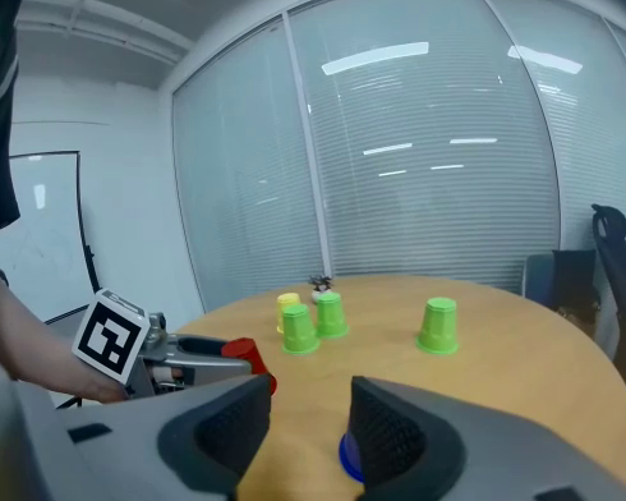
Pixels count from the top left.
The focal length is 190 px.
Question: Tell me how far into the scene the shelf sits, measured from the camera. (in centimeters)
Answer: I don't see any shelf in this image.

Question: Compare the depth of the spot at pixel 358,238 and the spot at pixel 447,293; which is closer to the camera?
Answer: The spot at pixel 447,293.

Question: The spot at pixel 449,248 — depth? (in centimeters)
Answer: 71 centimeters.

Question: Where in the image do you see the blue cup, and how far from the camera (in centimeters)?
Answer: 349,454, 12 centimeters

